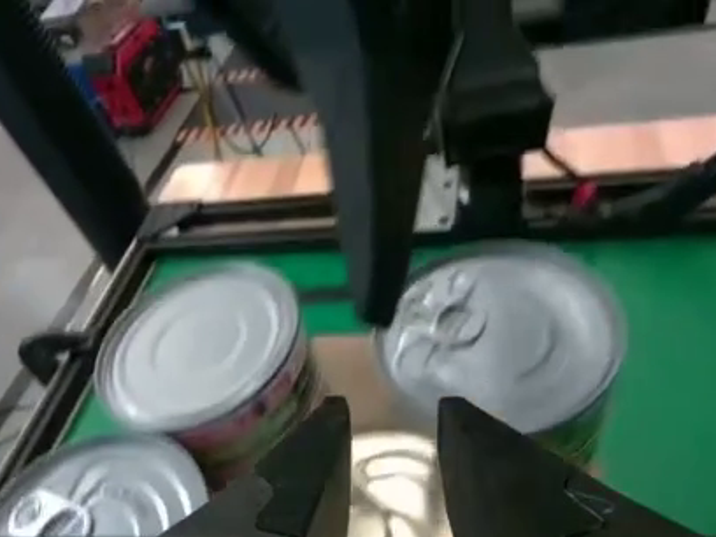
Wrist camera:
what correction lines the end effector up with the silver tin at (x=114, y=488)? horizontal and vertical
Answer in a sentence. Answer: Translate 8.7 centimetres to the left and 6.2 centimetres down.
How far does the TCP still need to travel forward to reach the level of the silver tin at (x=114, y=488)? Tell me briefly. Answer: The silver tin at (x=114, y=488): 6.1 centimetres.
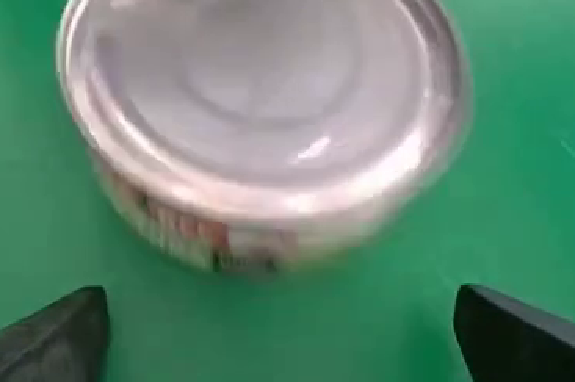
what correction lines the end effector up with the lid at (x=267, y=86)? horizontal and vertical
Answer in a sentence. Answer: Translate 0.6 centimetres to the left and 4.7 centimetres up.
